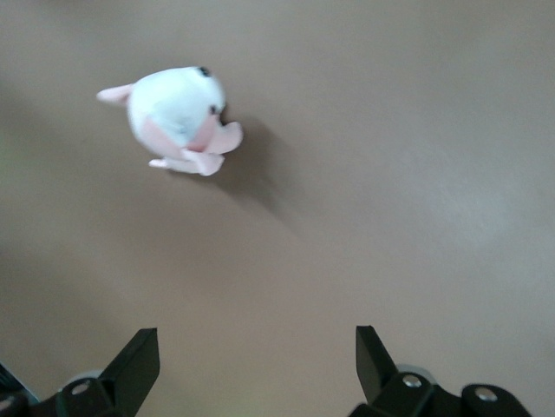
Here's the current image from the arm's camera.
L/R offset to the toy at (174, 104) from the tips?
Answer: 10.0 centimetres left.
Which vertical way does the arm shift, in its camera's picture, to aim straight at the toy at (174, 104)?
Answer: Up.
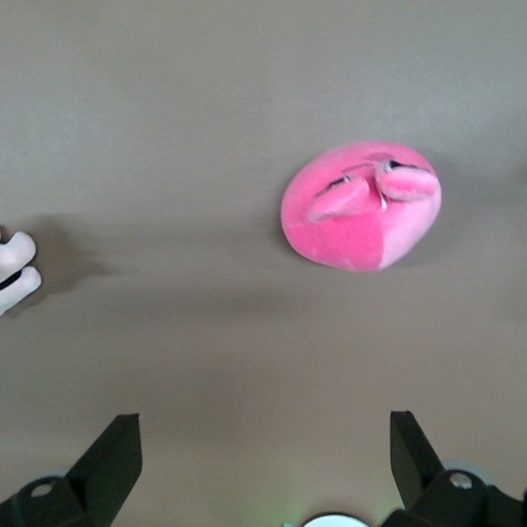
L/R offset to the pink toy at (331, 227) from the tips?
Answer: 5.4 centimetres right.
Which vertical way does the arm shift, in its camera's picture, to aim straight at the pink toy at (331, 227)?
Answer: Up.
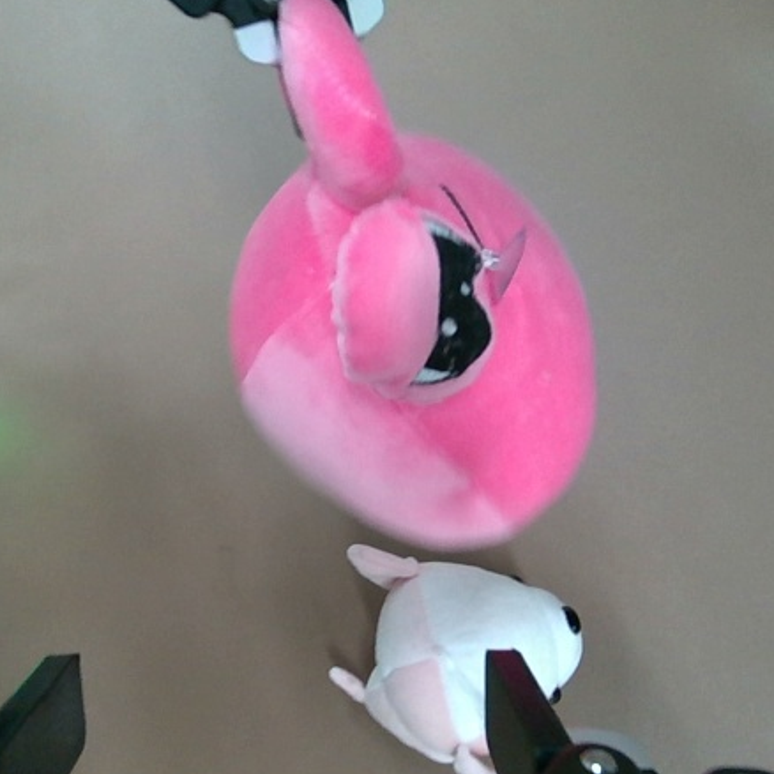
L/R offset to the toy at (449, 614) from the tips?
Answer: 7.7 centimetres right.
